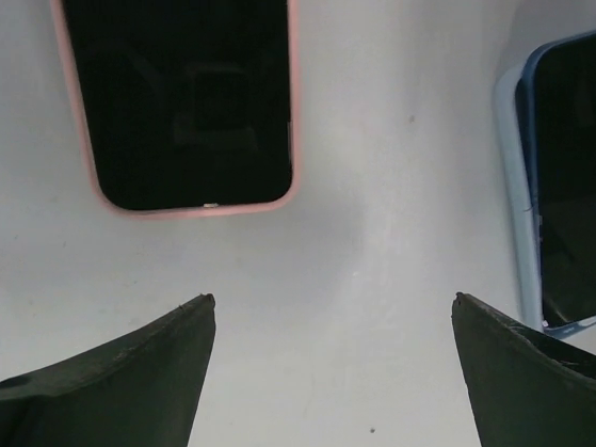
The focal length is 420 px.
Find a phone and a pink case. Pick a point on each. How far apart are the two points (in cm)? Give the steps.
Phone: pixel (183, 83), depth ≈ 14.0 cm
Pink case: pixel (269, 206), depth ≈ 16.2 cm
Difference in the image plane ≈ 4.7 cm
Depth difference = 16.2 - 14.0 = 2.2 cm
Distance = √(difference in the image plane² + depth difference²) = √(4.7² + 2.2²) = 5.2 cm
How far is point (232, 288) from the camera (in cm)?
18.1
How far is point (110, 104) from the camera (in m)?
0.137
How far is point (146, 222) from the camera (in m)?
0.162
